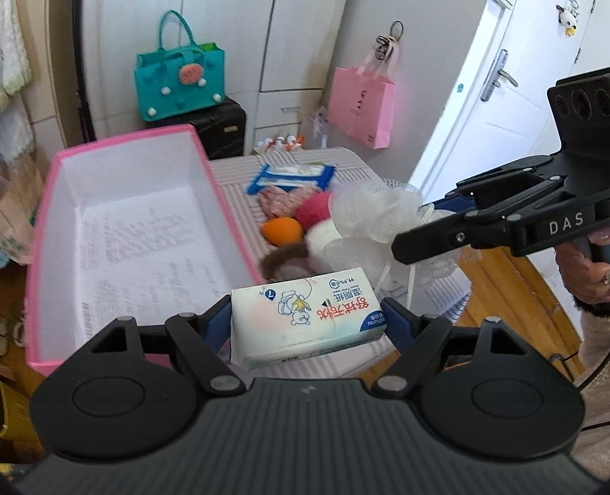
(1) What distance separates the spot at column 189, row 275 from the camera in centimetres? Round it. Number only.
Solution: 32
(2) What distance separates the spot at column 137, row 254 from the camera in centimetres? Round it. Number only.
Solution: 32
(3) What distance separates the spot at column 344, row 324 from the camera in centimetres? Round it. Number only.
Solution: 13
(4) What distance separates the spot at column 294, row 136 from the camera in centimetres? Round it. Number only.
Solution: 139
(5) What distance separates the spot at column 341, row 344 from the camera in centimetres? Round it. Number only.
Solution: 13
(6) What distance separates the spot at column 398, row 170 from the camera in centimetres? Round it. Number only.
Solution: 102
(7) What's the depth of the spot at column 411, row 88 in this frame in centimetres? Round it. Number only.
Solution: 85
